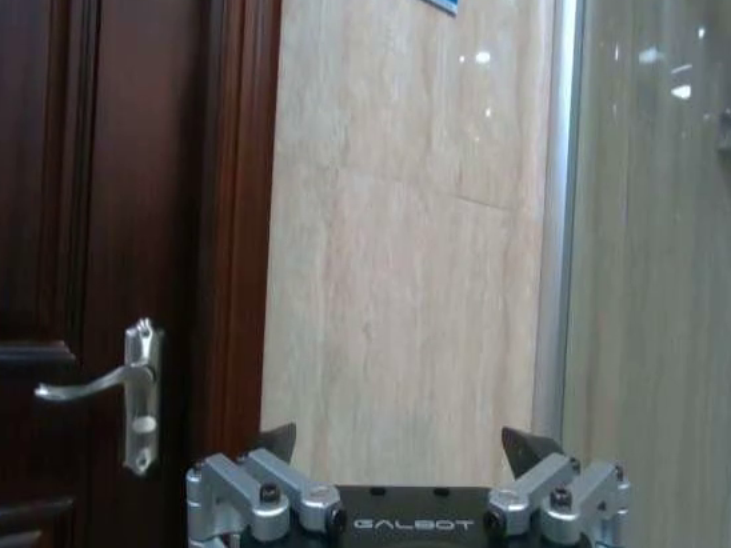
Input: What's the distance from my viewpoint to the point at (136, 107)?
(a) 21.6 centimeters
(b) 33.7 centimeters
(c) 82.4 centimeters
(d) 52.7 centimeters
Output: d
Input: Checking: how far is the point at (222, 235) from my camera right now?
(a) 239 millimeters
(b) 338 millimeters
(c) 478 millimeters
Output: c
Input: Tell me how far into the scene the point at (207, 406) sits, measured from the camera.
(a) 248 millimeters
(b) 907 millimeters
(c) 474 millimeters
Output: c
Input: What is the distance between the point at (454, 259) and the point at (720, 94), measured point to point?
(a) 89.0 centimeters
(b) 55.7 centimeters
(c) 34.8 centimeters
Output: a
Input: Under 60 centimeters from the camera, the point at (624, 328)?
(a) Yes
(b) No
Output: b
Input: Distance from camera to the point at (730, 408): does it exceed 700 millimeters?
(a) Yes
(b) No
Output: a
